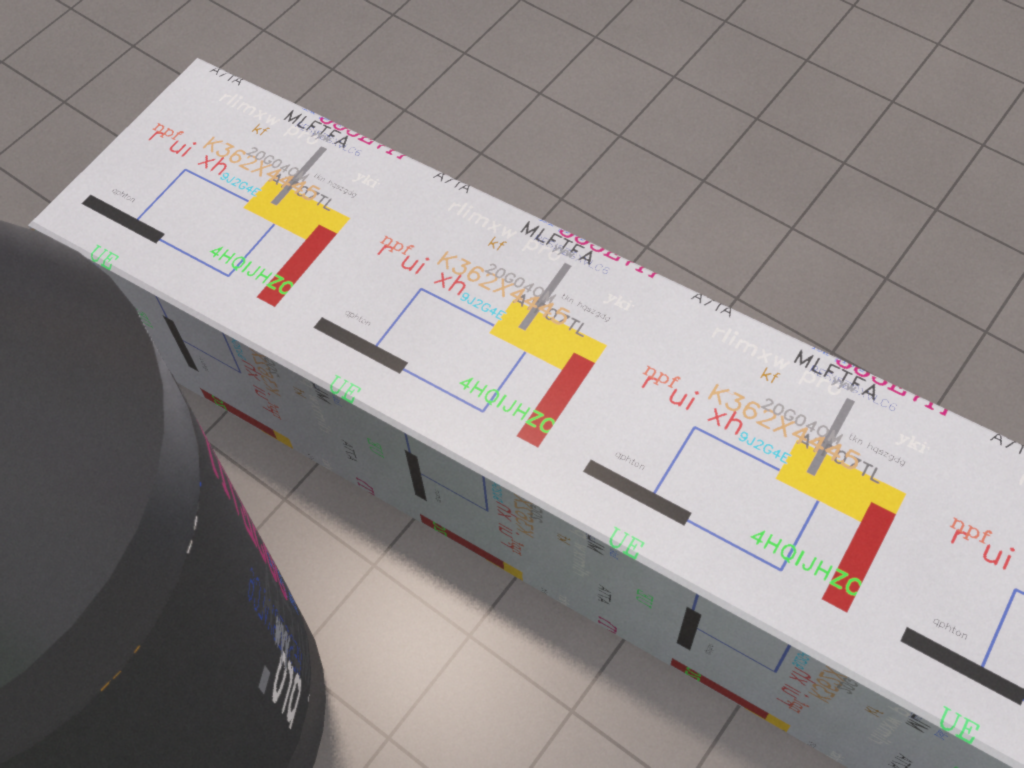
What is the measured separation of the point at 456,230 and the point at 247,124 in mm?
47

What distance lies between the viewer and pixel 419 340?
0.20 metres

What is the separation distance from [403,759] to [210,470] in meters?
0.08

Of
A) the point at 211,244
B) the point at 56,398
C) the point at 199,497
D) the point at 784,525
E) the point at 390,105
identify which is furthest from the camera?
the point at 390,105

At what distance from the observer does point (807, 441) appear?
184 mm

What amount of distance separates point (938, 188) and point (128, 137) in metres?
0.17

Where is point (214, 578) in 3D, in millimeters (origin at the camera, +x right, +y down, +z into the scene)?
(-34, 22, 137)

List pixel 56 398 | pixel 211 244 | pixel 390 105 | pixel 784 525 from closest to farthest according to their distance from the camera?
pixel 56 398 < pixel 784 525 < pixel 211 244 < pixel 390 105

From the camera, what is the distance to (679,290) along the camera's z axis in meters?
0.20

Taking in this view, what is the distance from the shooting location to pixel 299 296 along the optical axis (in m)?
0.20

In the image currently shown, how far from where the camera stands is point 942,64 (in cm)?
27.5

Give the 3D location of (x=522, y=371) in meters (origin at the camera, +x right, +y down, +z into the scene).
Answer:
(0.002, -0.002, 0.192)

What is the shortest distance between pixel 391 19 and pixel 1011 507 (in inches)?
7.29

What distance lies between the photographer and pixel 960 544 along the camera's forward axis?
0.17m

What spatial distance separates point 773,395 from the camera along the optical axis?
0.618ft

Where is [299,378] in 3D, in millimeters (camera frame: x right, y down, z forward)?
(-35, -1, 195)

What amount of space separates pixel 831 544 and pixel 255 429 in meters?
0.11

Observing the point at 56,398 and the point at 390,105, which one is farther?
the point at 390,105

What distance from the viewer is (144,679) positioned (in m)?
0.13

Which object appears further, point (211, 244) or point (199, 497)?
point (211, 244)

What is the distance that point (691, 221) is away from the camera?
10.00 inches

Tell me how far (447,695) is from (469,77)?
0.14m
